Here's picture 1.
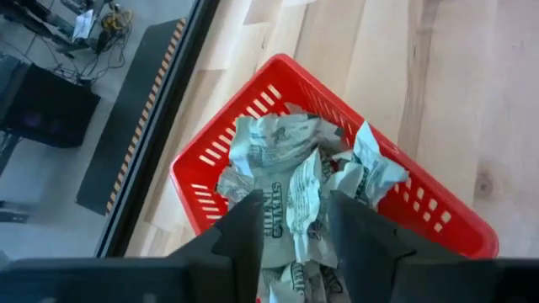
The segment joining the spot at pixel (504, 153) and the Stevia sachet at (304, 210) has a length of 11.7 centimetres.
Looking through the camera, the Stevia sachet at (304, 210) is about 13.2 centimetres away.
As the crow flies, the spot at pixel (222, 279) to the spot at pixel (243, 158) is 9.9 centimetres.
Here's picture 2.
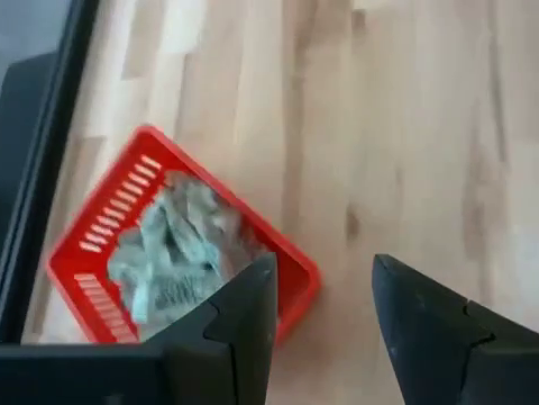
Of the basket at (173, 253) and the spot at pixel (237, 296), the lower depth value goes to the spot at pixel (237, 296).
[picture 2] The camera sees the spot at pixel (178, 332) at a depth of 6.2 centimetres.
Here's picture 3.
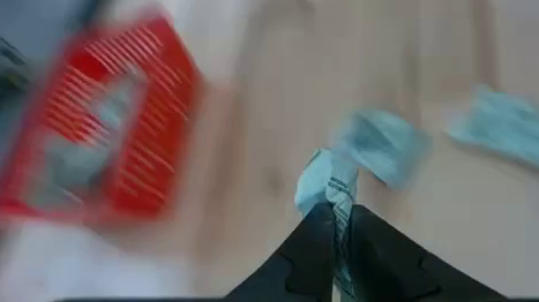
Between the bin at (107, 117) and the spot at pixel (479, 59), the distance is 25.7 centimetres.
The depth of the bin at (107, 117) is 29.3 centimetres.
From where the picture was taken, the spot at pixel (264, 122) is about 25.4 centimetres away.
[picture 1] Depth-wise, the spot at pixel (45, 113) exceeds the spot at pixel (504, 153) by 178.4 centimetres.
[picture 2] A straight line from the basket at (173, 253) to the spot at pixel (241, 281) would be 13.7 centimetres long.
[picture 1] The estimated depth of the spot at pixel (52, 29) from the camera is 270.3 centimetres.
